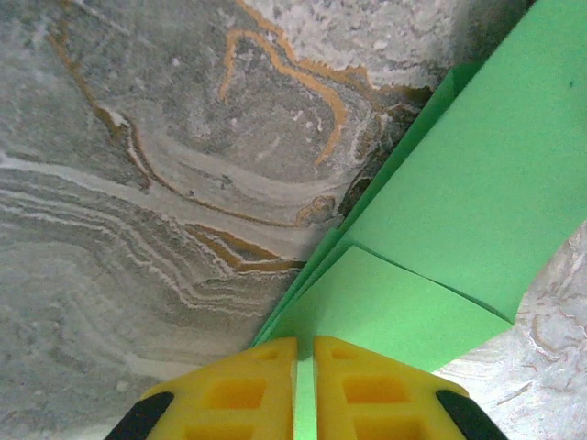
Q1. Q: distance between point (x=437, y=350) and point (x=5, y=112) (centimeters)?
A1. My estimate is 13.1 cm.

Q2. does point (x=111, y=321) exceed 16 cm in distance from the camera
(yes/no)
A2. No.

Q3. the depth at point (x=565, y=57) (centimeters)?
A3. It's roughly 8.7 cm from the lens.

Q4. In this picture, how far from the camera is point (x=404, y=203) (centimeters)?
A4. About 8.9 cm from the camera.

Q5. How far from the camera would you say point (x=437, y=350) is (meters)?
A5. Point (x=437, y=350) sits about 0.124 m away.

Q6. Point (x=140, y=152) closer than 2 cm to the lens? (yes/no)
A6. No.

